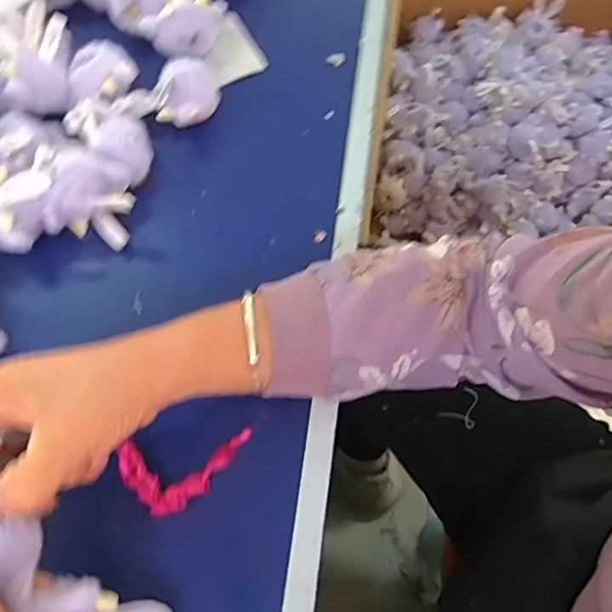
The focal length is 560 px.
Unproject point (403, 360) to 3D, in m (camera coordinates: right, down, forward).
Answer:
(0.065, 0.036, 0.369)

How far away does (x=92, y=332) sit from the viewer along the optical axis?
16.41 inches

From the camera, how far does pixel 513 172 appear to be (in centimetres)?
96.6

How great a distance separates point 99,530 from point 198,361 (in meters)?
0.136

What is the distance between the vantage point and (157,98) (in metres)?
0.483

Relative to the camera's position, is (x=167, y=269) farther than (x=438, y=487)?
No

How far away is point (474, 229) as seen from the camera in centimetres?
98.7

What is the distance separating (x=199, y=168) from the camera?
1.583 feet

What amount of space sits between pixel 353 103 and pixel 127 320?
285mm

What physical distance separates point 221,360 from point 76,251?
18.8 centimetres

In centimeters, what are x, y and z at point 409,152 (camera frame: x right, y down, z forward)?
(18.8, -27.9, 101.1)

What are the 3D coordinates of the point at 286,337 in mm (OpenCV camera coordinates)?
(-13, 21, 377)

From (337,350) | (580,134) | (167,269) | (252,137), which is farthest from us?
(580,134)

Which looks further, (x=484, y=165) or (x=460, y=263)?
(x=484, y=165)

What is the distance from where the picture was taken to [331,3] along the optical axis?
0.561 metres

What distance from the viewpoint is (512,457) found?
0.503 metres

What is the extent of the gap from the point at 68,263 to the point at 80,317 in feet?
0.160

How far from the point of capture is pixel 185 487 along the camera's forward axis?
364 millimetres

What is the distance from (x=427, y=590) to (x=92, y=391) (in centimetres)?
69.7

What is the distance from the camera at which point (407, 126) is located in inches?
40.28

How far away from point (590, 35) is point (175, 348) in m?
1.122

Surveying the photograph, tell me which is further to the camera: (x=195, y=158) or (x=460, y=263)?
(x=195, y=158)

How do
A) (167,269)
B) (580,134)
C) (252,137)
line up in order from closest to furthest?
(167,269) → (252,137) → (580,134)
